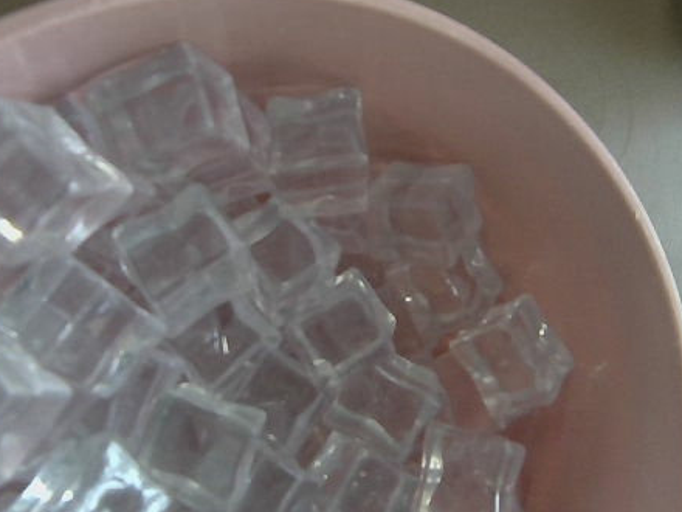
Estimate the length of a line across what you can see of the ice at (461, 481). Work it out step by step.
Actual span ≈ 2.6 cm
Edges: (420, 475), (515, 489)
Span in the image = √((515 - 420)² + (489 - 475)²) = 96 px
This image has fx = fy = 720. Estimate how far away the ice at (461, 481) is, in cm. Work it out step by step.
Distance = focal length × actual span / span in the image = 720 × 2.6 / 96 = 19.5 cm
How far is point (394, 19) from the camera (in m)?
0.135
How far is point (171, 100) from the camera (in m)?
0.145
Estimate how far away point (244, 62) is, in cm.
15.3
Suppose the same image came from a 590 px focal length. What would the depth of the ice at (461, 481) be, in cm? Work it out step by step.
Distance = focal length × actual span / span in the image = 590 × 2.6 / 96 = 16.0 cm
